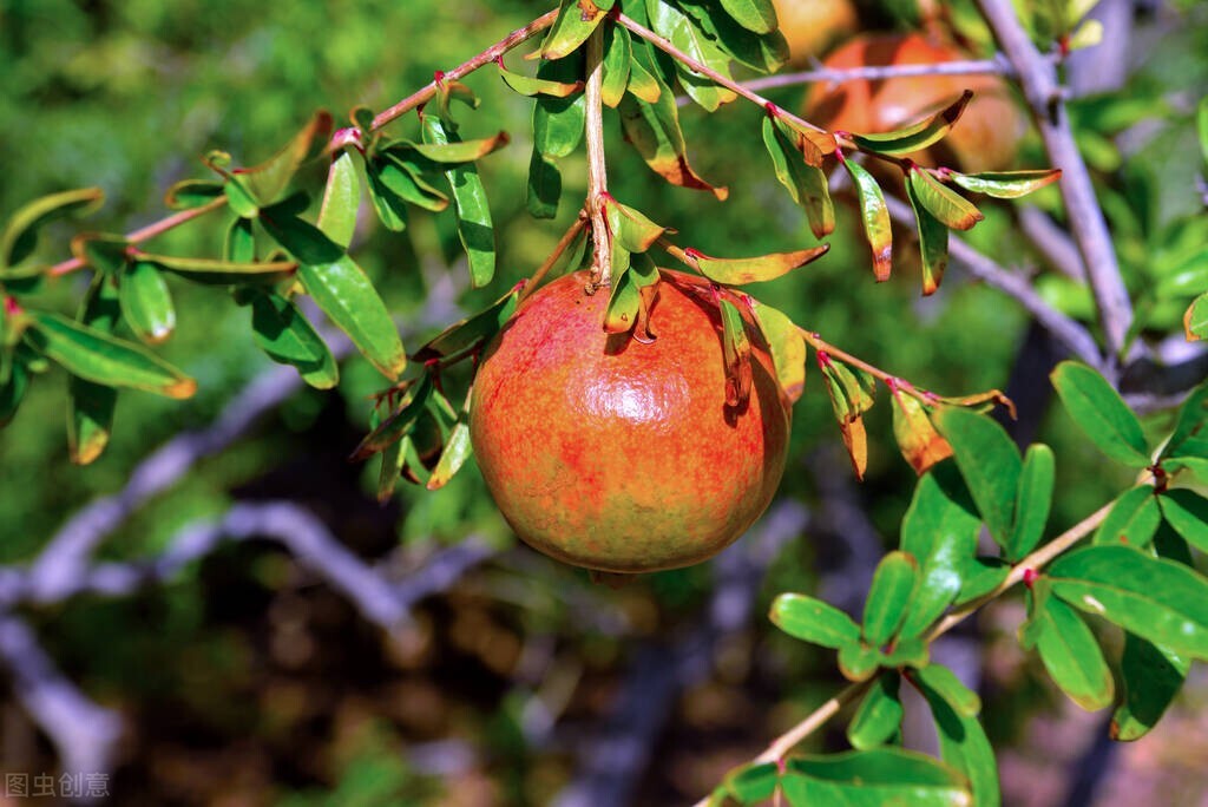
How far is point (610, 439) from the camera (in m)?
0.774
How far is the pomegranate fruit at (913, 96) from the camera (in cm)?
100.4
